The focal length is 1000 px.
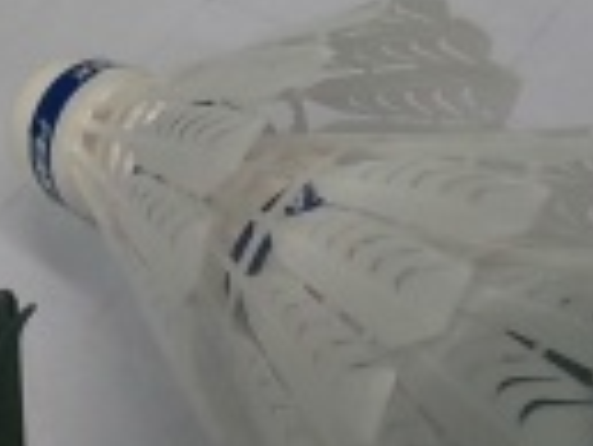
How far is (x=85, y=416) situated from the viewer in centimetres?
15.3

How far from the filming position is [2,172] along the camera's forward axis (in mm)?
184

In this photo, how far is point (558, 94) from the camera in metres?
0.185

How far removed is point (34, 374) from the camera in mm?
159

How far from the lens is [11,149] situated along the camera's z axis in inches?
7.08

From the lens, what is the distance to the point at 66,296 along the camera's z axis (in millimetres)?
167

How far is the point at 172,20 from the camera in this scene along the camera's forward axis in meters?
0.205
